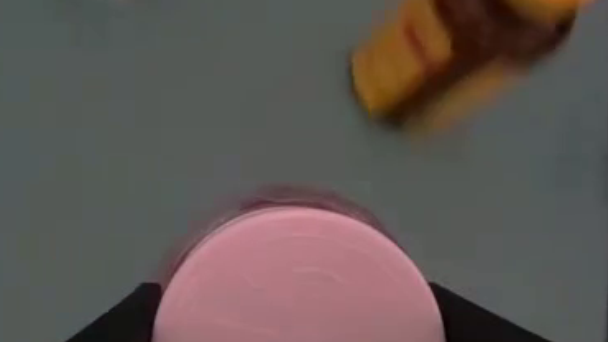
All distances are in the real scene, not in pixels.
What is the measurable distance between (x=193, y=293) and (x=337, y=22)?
0.300 metres

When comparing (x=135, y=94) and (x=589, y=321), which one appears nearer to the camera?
(x=135, y=94)

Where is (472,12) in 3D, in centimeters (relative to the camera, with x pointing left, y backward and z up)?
(-7.2, -24.8, 6.8)

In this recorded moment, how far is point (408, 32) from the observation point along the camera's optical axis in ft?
0.944

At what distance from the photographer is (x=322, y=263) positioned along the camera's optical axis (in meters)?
0.093

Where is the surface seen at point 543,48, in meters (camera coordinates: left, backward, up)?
(-0.105, -0.254, 0.053)

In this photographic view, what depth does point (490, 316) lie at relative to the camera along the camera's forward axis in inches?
3.54

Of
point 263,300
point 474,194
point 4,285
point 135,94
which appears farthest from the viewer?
point 474,194

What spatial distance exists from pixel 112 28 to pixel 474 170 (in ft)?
0.810

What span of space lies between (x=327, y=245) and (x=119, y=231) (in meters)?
0.223

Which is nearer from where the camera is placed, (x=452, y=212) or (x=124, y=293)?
(x=124, y=293)

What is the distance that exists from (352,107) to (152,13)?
138mm

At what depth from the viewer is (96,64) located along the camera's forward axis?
30.8 cm

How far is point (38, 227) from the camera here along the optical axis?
0.275 m

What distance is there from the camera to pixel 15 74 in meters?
0.293

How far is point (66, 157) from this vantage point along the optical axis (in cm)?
28.9

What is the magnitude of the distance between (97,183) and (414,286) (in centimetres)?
23.9

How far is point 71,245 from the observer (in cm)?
27.8

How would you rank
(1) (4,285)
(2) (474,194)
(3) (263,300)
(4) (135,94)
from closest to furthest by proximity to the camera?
(3) (263,300) → (1) (4,285) → (4) (135,94) → (2) (474,194)

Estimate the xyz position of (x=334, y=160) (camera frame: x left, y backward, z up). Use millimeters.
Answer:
(-18, -339, 6)

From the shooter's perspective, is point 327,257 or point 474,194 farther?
point 474,194

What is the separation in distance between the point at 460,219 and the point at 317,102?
0.119 meters

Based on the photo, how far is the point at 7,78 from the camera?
0.955ft
